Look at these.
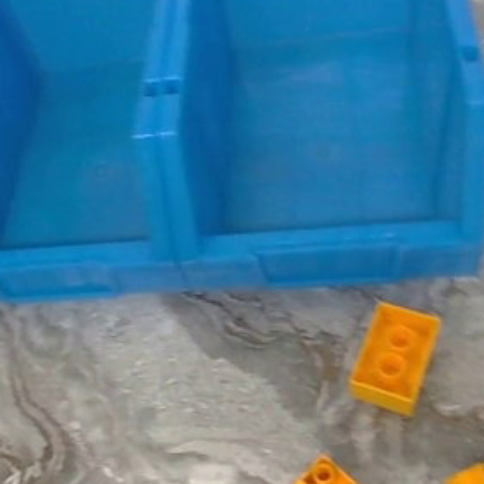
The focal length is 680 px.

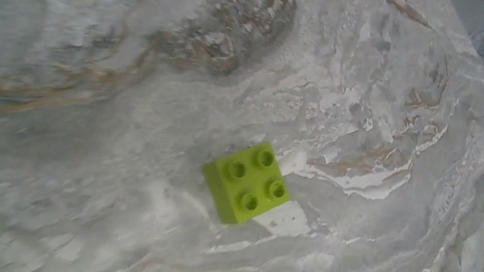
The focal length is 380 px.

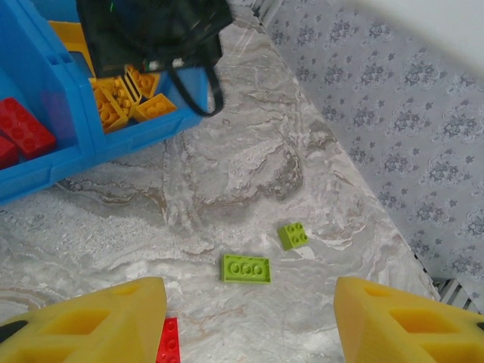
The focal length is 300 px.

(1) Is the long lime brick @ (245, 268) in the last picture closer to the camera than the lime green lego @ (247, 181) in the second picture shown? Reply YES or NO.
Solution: NO
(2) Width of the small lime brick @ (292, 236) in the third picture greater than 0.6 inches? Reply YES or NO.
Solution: YES
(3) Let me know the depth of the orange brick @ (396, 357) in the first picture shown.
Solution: ~13.0 inches
